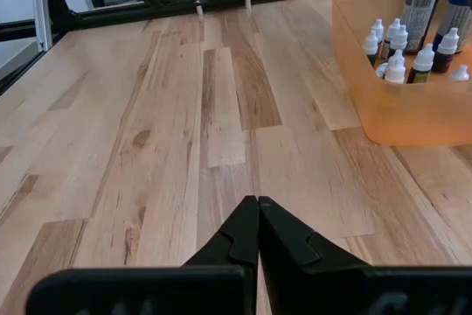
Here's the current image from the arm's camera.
Input: Is a small rightward camera yaw a good way to centre the orange tray at (439, 112)?
Output: Yes.
Input: If the camera swivels sideways, in which direction, left or right, is the small dark bottle at (448, 45) lost before it is ever centred?
Output: Left.
